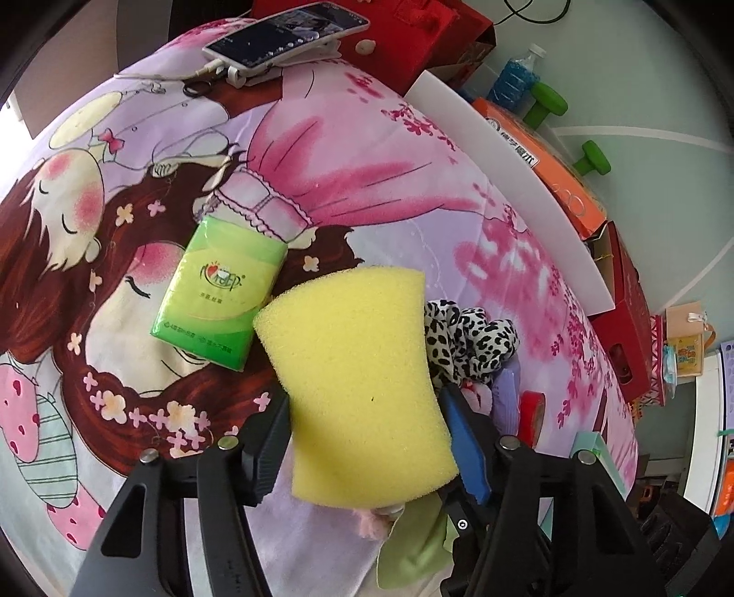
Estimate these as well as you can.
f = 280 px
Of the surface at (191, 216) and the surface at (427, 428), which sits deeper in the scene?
surface at (191, 216)
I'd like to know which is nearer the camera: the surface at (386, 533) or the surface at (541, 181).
surface at (386, 533)
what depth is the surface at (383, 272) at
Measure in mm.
111
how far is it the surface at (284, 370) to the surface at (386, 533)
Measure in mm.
109
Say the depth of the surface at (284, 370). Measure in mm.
111
